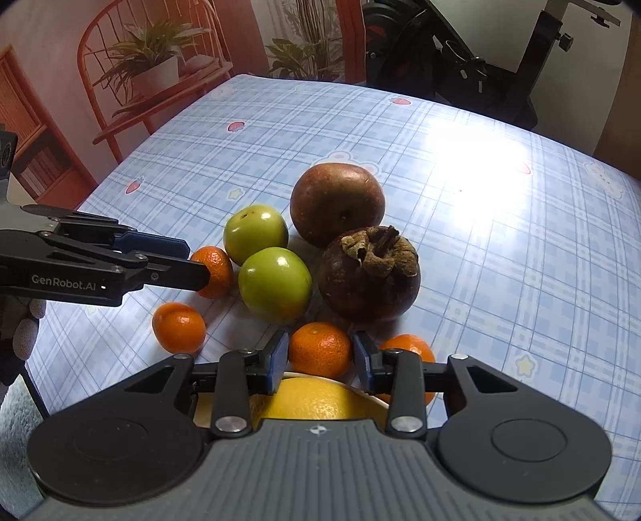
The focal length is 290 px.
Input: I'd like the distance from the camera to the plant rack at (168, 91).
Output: roughly 0.649 m
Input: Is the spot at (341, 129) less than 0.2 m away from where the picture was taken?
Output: no
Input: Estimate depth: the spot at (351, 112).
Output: roughly 0.330 m
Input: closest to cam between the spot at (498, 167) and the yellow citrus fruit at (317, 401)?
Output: the yellow citrus fruit at (317, 401)
